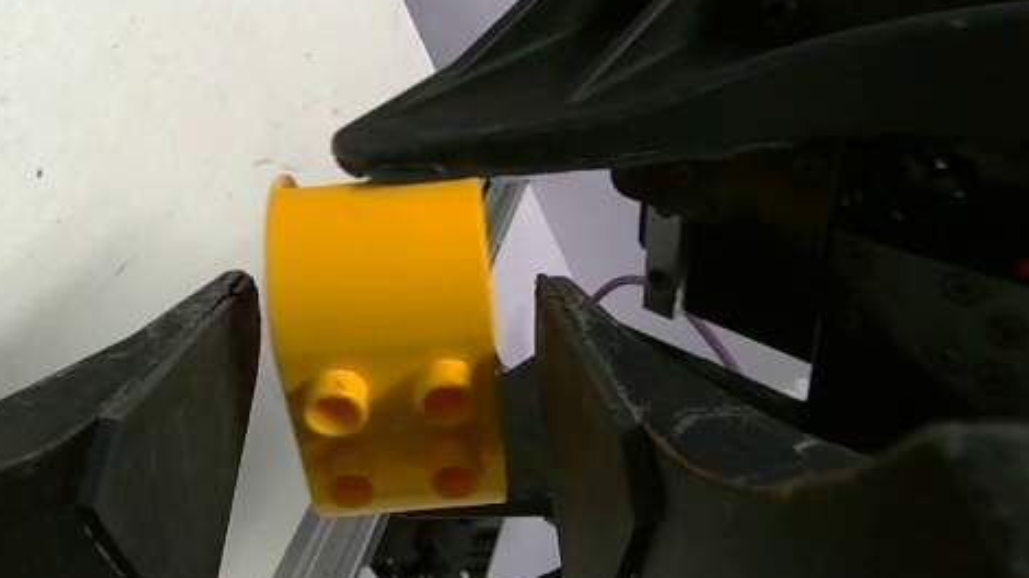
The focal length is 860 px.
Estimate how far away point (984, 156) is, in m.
0.15
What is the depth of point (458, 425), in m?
0.13
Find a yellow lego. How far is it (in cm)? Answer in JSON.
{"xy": [382, 320], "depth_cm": 12.3}
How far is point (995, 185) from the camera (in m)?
0.15
